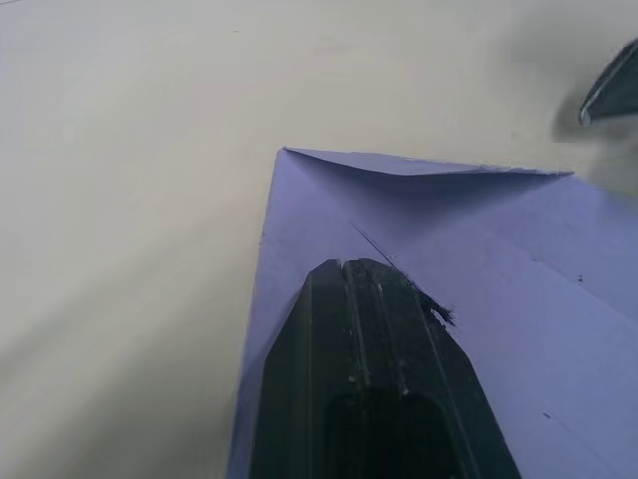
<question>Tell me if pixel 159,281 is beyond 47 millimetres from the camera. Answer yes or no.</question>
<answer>Yes</answer>
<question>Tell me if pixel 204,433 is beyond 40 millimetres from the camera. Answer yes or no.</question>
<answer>Yes</answer>
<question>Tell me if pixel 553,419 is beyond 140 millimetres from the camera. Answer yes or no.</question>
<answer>No</answer>
